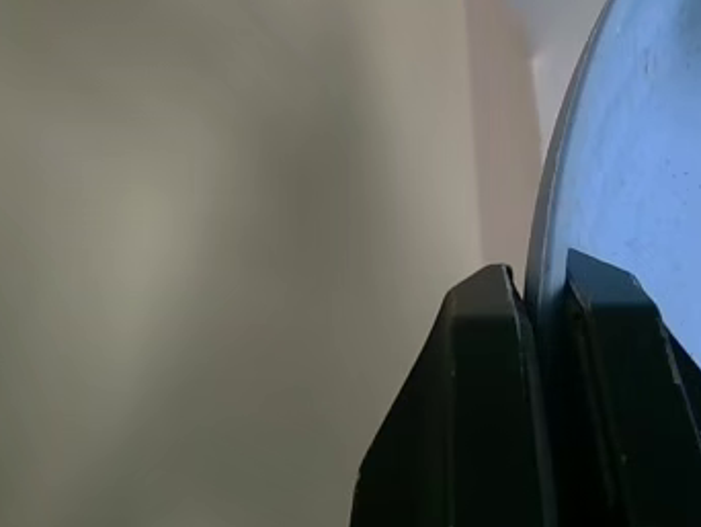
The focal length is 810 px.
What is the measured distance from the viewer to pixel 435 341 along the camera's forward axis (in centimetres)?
7.5

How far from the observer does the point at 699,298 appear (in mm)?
111

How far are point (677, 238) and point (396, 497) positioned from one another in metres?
0.066

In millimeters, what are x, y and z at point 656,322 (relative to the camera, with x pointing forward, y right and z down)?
(72, 28, 6)

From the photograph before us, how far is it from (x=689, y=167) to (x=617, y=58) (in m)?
0.022

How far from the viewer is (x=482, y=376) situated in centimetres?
7.0

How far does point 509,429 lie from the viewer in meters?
0.065

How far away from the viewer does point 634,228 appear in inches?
4.20

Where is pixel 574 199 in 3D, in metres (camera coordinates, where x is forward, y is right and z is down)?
(0.086, 0.024, -0.007)

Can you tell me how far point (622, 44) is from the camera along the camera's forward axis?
100 millimetres

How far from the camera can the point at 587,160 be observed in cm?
9.5

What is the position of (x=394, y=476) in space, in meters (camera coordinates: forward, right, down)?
(0.066, 0.004, 0.017)

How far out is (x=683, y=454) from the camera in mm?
62

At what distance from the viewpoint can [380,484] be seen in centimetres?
6.6
